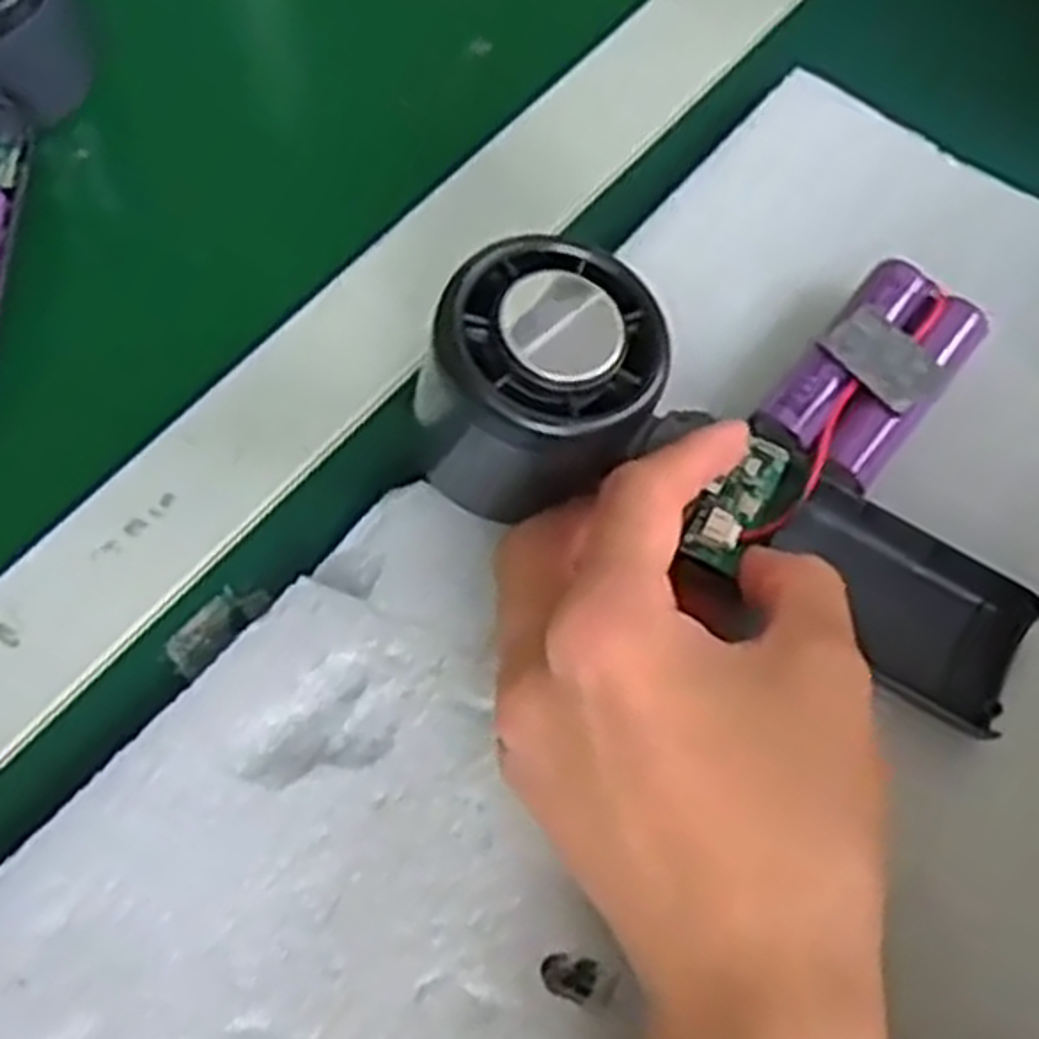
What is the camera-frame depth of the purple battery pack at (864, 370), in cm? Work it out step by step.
Edges: (945, 290), (809, 461)
Real span across the line of sight ≈ 6.0 cm
Span in the image = √((945 - 809)² + (461 - 290)²) = 218 px
Focal length ≈ 1220 px
Depth = focal length · real span / span in the image = 1220 · 6.0 / 218 = 33.6 cm
